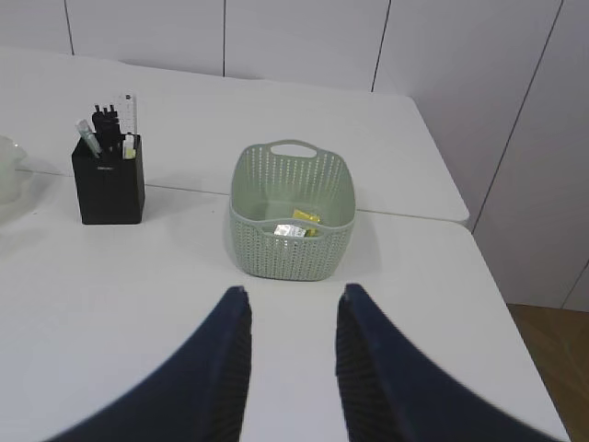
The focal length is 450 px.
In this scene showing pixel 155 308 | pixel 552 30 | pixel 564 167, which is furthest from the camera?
pixel 564 167

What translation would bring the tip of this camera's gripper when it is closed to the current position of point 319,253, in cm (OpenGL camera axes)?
(2.9, -3.3, -39.4)

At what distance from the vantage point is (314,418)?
403 mm

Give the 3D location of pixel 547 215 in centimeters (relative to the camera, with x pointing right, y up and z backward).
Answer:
(75.4, -3.9, -136.7)

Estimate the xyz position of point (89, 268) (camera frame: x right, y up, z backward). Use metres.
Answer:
(-0.243, -0.077, -0.537)

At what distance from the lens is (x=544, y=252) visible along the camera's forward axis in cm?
144.6

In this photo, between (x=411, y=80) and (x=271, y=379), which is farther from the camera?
(x=411, y=80)

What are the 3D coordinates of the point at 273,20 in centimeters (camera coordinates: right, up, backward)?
(-5.3, 44.2, -110.2)

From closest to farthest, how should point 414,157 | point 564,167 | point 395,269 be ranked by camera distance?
point 395,269 → point 414,157 → point 564,167

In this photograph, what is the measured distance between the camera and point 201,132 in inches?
34.92

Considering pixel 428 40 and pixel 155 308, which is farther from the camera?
pixel 428 40

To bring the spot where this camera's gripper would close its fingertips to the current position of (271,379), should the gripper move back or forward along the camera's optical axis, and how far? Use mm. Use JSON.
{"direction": "forward", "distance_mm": 311}

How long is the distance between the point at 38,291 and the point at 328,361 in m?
0.324

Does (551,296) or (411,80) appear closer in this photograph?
(411,80)

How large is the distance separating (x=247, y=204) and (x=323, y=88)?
1.995 ft

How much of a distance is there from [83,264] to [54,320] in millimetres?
89

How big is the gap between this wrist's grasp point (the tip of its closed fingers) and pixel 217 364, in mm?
43

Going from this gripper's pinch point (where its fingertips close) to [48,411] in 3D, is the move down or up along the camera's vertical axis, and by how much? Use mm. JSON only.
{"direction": "down", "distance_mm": 151}

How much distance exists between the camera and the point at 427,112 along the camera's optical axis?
3.958 feet

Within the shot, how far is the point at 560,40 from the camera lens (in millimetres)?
1092

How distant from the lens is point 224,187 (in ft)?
2.371

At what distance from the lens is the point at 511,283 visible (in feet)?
5.010

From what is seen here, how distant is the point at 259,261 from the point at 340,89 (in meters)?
0.760

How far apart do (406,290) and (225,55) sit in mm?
834

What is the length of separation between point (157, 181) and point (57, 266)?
0.220 metres

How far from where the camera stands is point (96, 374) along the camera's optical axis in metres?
0.419

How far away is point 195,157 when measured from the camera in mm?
796
